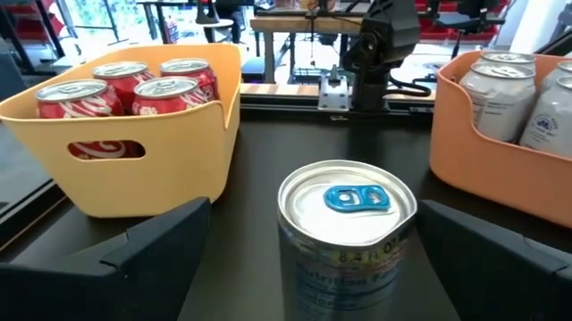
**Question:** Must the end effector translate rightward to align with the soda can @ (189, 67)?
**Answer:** No.

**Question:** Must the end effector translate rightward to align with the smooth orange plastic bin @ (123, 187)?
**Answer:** No.

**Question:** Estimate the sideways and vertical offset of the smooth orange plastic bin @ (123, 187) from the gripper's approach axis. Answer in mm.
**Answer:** 160 millimetres to the left, then 54 millimetres down.

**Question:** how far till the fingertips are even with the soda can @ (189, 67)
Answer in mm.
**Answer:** Approximately 237 millimetres.

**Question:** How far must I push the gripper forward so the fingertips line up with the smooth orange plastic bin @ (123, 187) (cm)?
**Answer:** Approximately 14.0 centimetres.

